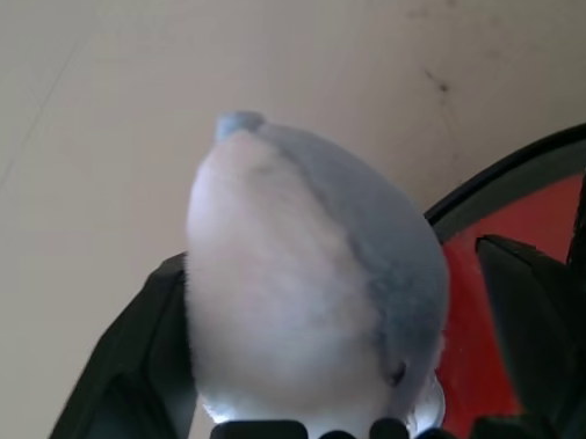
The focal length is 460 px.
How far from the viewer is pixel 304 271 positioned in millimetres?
97

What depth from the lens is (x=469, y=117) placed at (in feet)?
0.606

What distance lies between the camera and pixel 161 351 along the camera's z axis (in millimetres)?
85

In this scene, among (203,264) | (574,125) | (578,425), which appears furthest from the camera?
(574,125)

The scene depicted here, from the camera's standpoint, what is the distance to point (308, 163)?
104 mm

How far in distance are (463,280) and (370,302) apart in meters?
0.075

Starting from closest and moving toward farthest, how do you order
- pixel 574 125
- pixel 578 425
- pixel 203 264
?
pixel 578 425 < pixel 203 264 < pixel 574 125

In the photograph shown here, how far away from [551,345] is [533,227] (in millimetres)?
86

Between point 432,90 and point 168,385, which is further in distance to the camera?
point 432,90

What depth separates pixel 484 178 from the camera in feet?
0.551

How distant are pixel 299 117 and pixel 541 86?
110mm

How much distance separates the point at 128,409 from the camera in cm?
7.9

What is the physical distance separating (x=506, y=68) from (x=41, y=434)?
27.4cm

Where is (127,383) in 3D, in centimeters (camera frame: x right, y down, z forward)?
(-2.8, 2.8, 7.7)

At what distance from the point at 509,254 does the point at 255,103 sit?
0.614 ft

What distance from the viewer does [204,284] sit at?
101 millimetres

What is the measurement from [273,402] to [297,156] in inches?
2.17

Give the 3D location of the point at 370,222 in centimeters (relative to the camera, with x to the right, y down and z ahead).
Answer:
(1.7, 0.1, 10.2)

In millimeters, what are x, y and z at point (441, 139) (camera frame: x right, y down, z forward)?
(61, -33, 187)

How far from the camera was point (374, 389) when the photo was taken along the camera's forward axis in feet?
0.329

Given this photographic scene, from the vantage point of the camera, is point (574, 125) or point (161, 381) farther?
point (574, 125)

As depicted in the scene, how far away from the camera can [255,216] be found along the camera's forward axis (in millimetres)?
100

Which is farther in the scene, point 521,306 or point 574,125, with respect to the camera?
point 574,125
